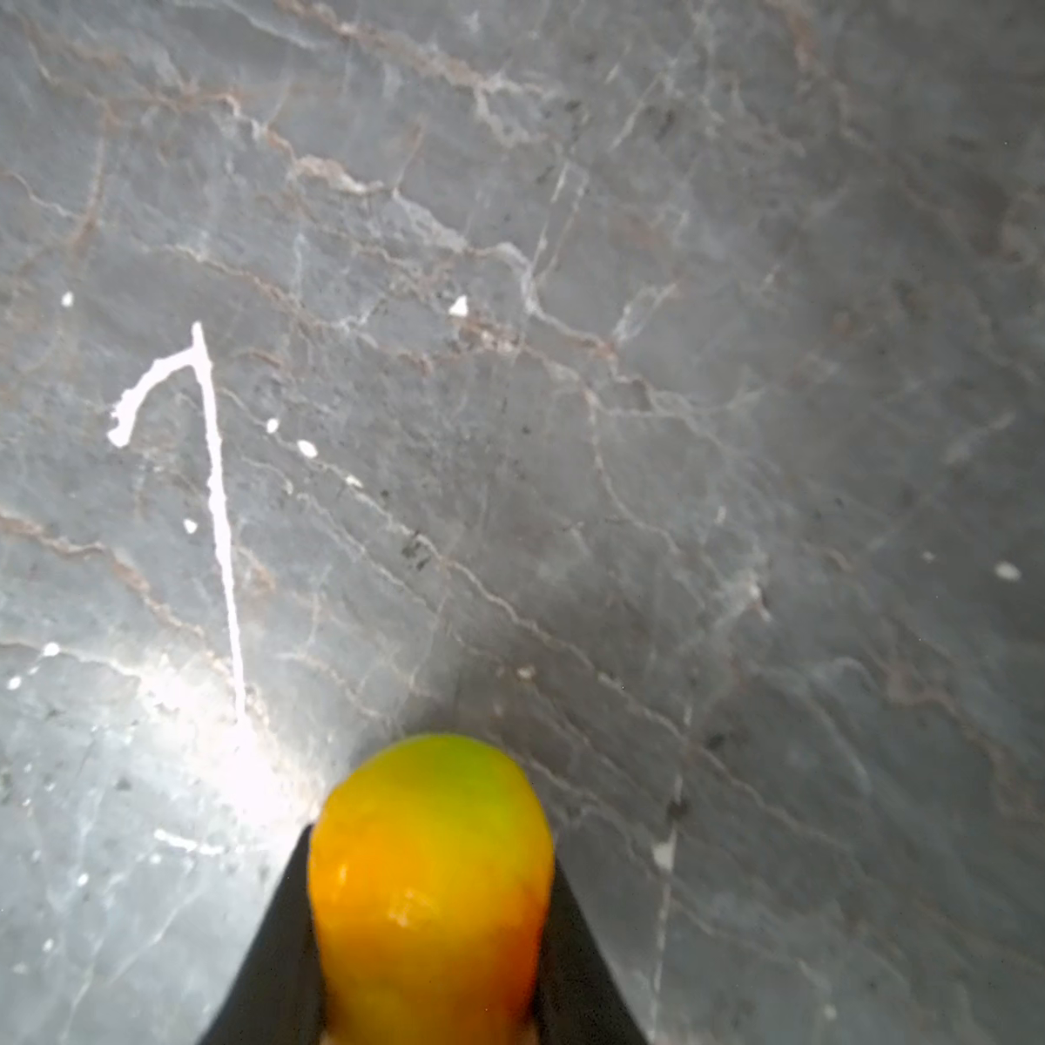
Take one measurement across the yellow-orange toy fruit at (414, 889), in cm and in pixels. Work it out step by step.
Physical size ~ 3.0 cm
Opposite edges: (309, 889), (549, 889)
Size in the image = 549 - 309 = 240 px
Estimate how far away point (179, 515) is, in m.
0.100
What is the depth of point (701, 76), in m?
0.088
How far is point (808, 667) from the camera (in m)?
0.091
